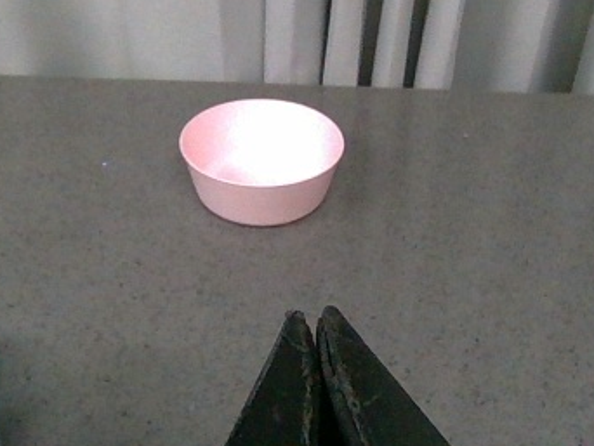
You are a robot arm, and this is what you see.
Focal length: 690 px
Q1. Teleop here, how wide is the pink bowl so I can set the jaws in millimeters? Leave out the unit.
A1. 113

